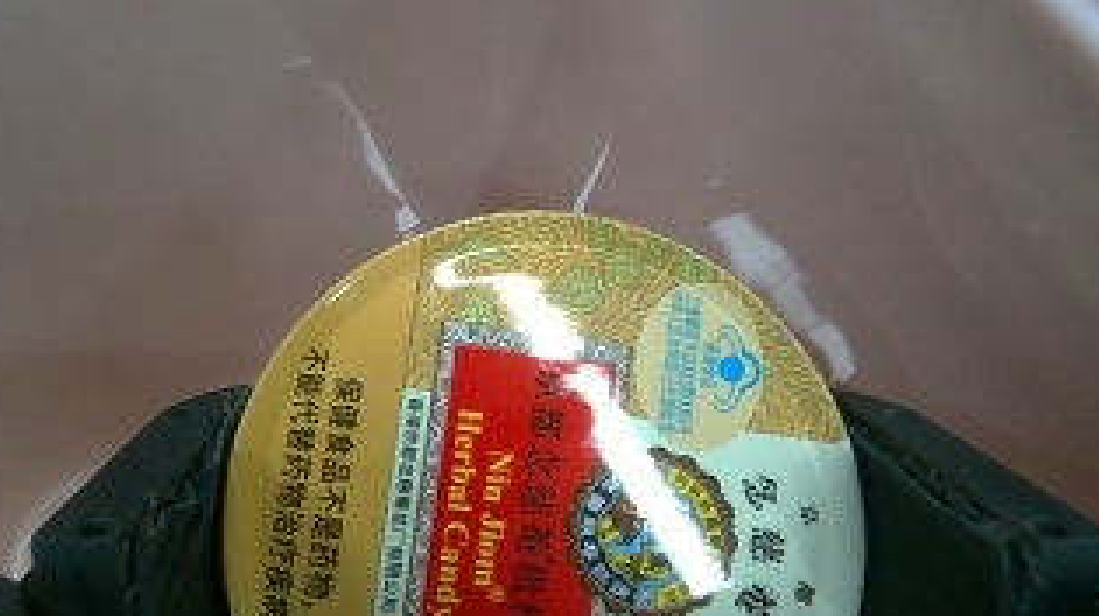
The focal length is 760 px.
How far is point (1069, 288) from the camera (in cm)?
18.8
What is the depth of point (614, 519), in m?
0.077
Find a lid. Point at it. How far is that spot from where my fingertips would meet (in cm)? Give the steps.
Where the fingertips would meet: pixel (523, 442), depth ≈ 11.2 cm
Lid: pixel (544, 512), depth ≈ 7.7 cm
Ahead = object depth - fingertip depth = 7.7 - 11.2 = -3.5 cm
Right of the fingertips ≈ -0.1 cm
Down from the fingertips ≈ 0.5 cm
Total distance = √(ahead² + right² + down²) = √((-3.5)² + (-0.1)² + 0.5²) = 3.5 cm
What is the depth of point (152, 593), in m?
0.068
